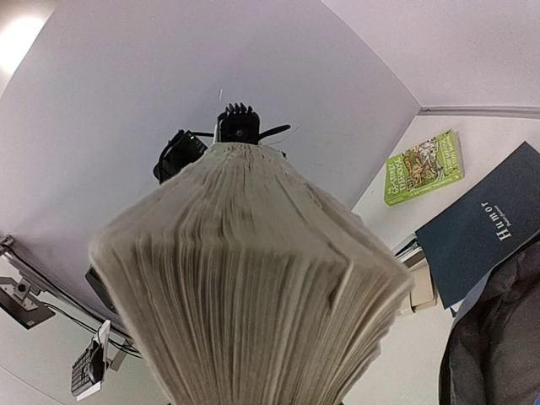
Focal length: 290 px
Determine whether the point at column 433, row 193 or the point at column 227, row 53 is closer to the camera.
the point at column 433, row 193

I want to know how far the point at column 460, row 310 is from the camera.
around 26.6 centimetres

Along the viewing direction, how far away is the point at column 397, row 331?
around 43.0 centimetres

